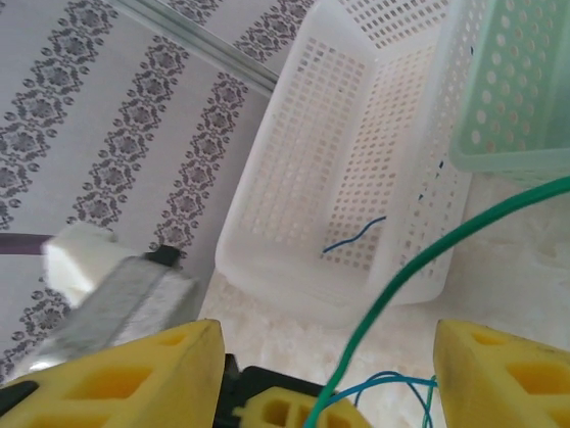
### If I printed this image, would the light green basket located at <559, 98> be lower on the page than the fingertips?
No.

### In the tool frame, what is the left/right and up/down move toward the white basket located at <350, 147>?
Right 1.2 inches; down 3.8 inches.

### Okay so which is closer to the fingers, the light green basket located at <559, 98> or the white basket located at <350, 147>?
The light green basket.

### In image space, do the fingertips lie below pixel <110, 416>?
No.

